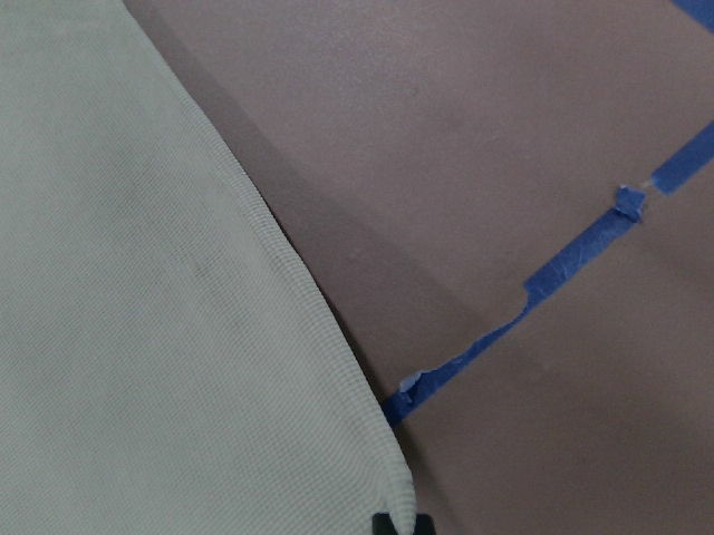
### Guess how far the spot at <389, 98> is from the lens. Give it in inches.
8.8 inches.

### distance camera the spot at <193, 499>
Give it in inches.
Estimated at 8.4 inches.

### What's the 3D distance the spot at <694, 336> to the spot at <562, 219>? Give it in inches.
I'd say 2.4 inches.

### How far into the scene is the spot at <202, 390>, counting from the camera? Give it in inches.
It's about 8.7 inches away.

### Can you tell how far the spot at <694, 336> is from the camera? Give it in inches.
Close to 7.1 inches.

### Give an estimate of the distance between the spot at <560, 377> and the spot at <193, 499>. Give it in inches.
Best guess: 6.1 inches.

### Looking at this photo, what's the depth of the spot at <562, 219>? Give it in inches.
The depth is 7.8 inches.

